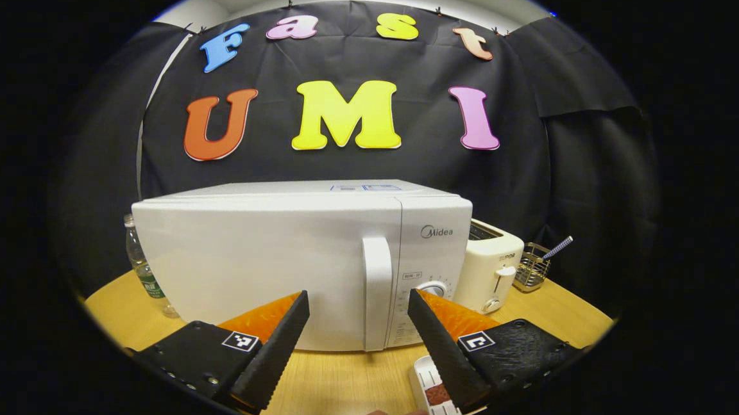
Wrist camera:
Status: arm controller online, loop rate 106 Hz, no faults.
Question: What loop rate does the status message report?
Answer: The reported loop rate is 106 Hz.

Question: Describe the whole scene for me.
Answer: A fisheye view shows a white appliance with a door handle and a dial standing on a light wooden table, with a few other items around it. Black cloth hangs behind it, decorated with big colourful letters that spell "Fast UMI". Two black gripper fingers with orange parts and square markers reach in from the bottom.

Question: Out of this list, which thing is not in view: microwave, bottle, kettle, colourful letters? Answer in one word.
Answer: Kettle

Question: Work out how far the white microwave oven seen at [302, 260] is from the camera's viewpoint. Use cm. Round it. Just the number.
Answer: 16

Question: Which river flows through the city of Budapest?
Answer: The Danube flows through Budapest.

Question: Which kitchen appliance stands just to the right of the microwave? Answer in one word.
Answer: Toaster

